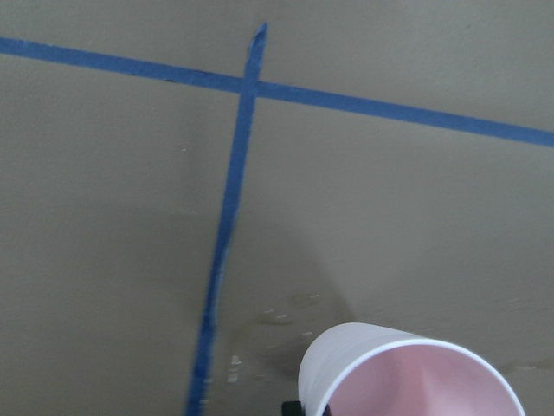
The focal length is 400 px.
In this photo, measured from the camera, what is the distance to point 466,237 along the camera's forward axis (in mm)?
251

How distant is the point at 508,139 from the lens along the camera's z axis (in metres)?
0.259

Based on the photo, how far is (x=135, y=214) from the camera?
0.771ft

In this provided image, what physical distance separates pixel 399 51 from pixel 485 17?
2.54 inches

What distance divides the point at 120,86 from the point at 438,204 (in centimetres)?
20.7

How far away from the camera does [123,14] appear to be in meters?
0.244

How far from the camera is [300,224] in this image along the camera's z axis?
0.243m

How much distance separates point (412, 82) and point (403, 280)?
0.124 m

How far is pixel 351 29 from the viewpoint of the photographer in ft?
0.838

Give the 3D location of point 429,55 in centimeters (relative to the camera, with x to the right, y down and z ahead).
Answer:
(9.8, -9.9, 25.8)

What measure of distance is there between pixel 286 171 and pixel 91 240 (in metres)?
0.121

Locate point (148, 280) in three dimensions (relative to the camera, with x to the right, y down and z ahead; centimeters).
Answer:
(-7.4, 4.0, 23.3)

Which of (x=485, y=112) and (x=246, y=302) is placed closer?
(x=246, y=302)

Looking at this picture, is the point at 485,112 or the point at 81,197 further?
the point at 485,112

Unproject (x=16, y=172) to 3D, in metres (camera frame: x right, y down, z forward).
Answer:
(-0.150, -0.022, 0.231)

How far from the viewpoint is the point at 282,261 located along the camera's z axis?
9.45 inches

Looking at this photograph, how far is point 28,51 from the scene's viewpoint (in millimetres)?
237

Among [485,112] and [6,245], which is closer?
[6,245]

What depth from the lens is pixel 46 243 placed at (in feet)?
0.753

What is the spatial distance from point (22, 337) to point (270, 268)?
14.4cm

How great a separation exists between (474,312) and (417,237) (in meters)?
0.058
